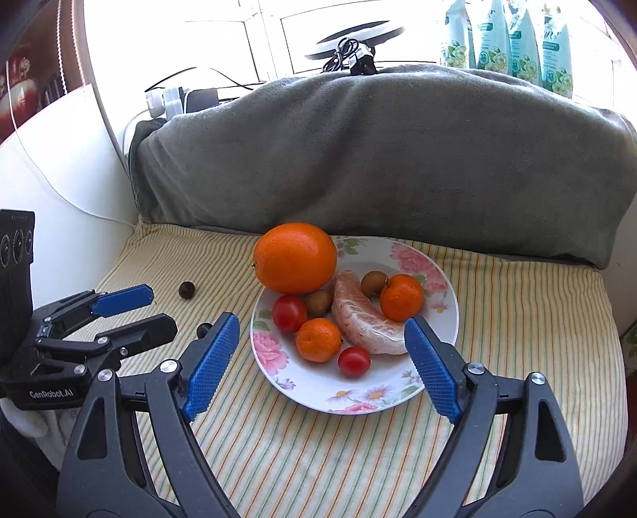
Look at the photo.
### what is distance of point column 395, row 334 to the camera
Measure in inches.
It's 7.0 inches away.

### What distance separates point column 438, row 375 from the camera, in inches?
I'd estimate 2.8 inches.

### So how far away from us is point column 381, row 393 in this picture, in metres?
Looks like 0.148 metres.

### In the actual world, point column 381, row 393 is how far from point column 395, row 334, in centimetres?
Estimated: 4.8 centimetres.

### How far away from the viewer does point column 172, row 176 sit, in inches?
12.4 inches, roughly.

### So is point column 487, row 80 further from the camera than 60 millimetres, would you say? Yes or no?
Yes.

